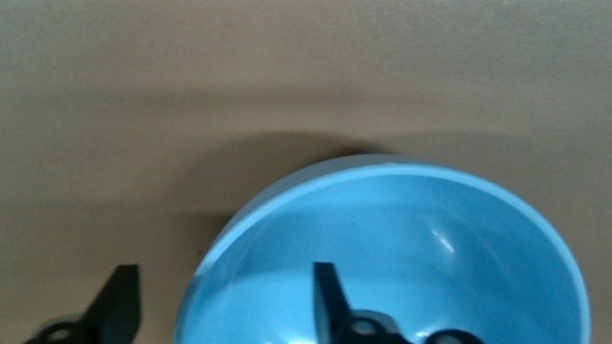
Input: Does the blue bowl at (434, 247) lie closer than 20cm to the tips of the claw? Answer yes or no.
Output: Yes.
